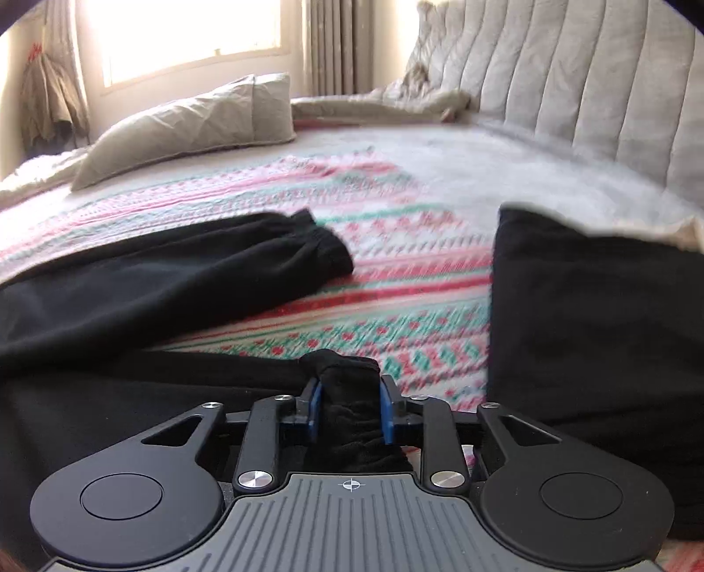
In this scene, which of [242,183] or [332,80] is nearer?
[242,183]

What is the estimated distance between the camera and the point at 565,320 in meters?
0.14

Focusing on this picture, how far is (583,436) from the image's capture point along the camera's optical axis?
0.09 m

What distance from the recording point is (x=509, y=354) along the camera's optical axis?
0.14 meters

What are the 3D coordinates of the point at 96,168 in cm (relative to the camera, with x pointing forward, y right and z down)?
(61.4, -67.9, -35.7)

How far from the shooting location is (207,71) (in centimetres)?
168.9

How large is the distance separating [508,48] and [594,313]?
1.02 m

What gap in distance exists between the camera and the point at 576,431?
0.09 meters

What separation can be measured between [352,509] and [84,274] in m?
0.36

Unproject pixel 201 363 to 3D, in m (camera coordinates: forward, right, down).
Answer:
(0.148, -0.075, 0.029)

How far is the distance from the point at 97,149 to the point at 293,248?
0.83m

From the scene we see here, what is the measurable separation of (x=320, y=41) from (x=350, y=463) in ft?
7.87

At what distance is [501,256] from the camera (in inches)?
8.44

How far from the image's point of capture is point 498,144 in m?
0.71

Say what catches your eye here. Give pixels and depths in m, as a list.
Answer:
- folded black garment (594, 326): 0.134 m
- grey pillow (189, 128): 0.645 m
- quilted headboard (572, 79): 0.525 m
- pants (348, 396): 0.128 m
- crumpled blanket (396, 101): 0.984 m

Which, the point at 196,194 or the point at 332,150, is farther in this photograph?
the point at 332,150

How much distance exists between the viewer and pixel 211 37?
1.57m
